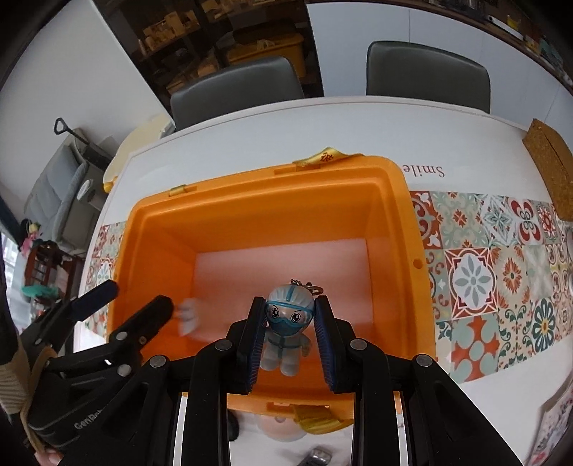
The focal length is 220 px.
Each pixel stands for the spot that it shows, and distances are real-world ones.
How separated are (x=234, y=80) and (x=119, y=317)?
1.863 ft

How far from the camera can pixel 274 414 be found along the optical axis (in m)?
0.11

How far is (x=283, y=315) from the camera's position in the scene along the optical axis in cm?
10.4

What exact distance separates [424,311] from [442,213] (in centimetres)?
24.2

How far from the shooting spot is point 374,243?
8.90 inches

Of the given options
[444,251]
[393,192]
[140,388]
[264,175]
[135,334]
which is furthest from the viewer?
[444,251]

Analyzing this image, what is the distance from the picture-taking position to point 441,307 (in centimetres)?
23.5

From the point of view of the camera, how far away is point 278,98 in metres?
0.46

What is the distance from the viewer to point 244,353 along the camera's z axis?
0.07 m

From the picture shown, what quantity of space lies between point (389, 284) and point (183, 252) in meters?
0.27

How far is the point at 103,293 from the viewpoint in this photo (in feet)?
0.47

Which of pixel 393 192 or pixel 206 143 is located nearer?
pixel 393 192

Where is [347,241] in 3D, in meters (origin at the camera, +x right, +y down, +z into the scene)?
(0.075, -0.008, 0.283)

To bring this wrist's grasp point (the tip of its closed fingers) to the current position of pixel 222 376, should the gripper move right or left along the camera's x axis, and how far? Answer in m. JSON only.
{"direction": "left", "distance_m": 0.024}

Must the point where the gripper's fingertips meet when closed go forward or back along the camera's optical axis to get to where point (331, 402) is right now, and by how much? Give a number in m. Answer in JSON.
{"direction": "back", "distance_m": 0.020}

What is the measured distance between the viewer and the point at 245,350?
7.4cm

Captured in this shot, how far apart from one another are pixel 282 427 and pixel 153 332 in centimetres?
19.3

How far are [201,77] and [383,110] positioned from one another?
0.50 meters

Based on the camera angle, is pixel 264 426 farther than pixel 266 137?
No

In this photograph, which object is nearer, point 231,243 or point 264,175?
point 264,175

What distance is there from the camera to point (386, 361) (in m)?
0.06

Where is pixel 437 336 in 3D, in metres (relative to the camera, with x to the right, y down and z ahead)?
(0.192, 0.115, 0.223)

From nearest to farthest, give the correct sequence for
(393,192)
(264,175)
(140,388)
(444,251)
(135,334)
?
(140,388), (135,334), (393,192), (264,175), (444,251)

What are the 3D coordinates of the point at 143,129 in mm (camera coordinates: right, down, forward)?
(-1076, -862, 1192)

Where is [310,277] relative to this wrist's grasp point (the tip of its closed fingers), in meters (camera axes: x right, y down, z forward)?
(0.025, 0.003, 0.149)

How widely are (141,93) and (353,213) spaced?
171.1cm

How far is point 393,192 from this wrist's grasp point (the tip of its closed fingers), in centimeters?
11.4
